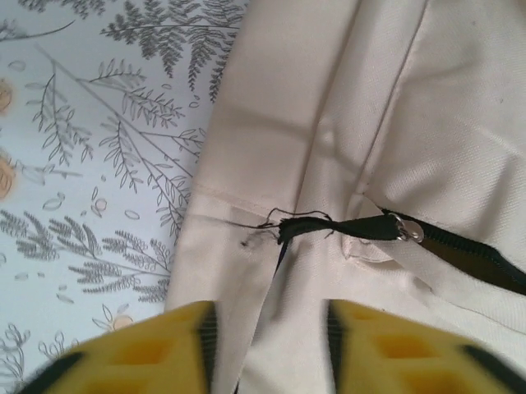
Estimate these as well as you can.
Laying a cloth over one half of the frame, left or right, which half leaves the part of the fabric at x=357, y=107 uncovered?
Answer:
left
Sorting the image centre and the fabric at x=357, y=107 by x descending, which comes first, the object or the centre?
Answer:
the object
